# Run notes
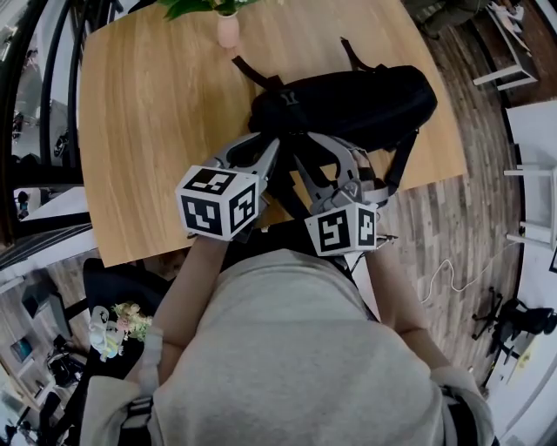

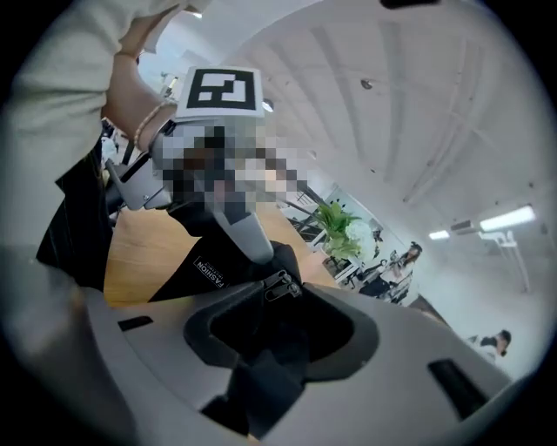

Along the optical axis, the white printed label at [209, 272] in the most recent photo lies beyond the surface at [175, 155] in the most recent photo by 3.7 cm.
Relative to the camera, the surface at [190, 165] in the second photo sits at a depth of 10.1 cm.
